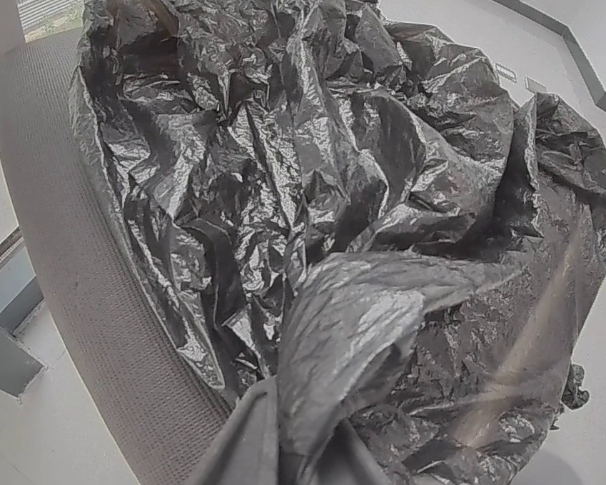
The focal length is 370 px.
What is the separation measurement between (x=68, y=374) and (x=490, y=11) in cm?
283.8

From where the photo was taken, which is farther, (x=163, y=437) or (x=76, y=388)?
(x=76, y=388)

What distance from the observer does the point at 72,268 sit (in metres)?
0.141

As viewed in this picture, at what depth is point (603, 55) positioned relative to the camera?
157.8cm

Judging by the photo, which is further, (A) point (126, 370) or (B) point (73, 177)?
(B) point (73, 177)

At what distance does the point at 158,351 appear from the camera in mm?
132

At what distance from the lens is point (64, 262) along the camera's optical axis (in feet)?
0.464

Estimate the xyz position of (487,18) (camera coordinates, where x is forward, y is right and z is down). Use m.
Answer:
(1.910, 1.177, -1.344)

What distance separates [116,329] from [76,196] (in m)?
0.072

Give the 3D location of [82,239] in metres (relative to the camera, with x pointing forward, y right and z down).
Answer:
(0.149, -0.097, 0.001)

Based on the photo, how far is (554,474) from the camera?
0.554 m

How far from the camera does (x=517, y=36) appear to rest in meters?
1.869

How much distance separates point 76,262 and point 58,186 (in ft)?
0.153

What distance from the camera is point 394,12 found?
61.99 inches

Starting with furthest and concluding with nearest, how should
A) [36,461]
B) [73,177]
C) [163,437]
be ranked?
[36,461]
[73,177]
[163,437]

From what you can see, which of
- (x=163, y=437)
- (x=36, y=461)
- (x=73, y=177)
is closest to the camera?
(x=163, y=437)

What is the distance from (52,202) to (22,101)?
0.316 feet

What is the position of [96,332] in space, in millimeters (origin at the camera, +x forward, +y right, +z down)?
(131, -79, 37)

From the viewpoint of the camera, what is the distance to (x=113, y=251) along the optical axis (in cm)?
15.0

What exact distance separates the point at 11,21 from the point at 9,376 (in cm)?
45.6

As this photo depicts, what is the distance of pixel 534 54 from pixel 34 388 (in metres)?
2.495

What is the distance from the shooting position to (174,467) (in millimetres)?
114
